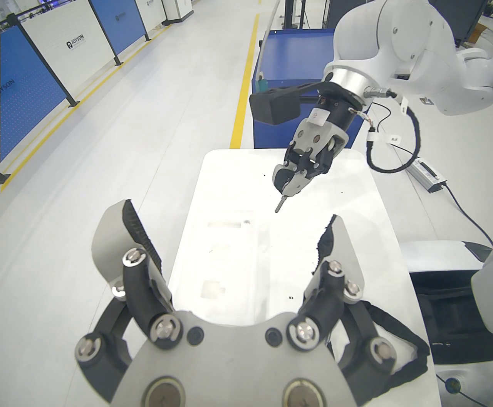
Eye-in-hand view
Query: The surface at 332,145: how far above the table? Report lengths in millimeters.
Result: 315
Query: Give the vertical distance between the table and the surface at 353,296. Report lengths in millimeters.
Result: 392
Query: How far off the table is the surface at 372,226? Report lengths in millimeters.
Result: 0
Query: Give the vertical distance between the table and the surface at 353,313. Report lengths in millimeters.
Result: 389
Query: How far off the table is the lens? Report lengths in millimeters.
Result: 482
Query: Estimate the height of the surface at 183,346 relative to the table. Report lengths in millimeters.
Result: 414
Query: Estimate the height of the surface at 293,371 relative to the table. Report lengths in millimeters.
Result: 412
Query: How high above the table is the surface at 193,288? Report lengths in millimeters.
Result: 33
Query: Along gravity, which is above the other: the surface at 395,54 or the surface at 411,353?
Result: surface at 395,54
